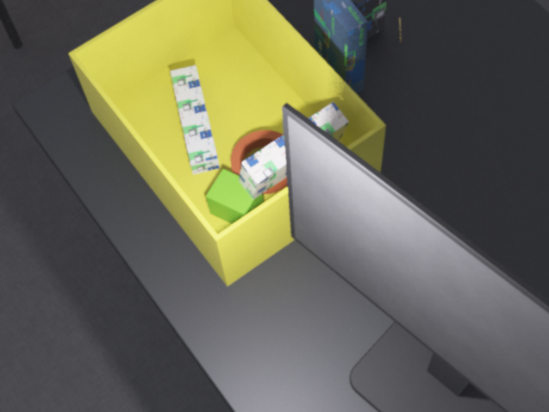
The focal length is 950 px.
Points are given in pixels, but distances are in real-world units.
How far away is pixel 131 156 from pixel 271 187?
23.4 cm

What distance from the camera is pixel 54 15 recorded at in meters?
2.73

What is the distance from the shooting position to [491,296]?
100.0 centimetres

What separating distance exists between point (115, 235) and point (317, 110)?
38.6 cm

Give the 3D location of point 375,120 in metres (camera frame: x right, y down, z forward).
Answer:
(0.146, -0.124, 1.377)

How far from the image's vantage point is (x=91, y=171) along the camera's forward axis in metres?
1.56

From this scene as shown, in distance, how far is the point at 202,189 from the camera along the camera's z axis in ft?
5.02

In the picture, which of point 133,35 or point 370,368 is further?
point 133,35

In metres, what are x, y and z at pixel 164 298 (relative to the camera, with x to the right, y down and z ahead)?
(-0.169, 0.142, 1.451)

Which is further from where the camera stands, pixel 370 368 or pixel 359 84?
pixel 359 84

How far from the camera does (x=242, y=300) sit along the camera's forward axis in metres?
1.44

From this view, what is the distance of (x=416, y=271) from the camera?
1.10 m

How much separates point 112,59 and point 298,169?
51.9cm

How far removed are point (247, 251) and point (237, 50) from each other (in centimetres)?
41.8

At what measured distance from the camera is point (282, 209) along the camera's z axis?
136.6cm

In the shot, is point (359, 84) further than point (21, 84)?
No

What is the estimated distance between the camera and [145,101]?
160.9 centimetres
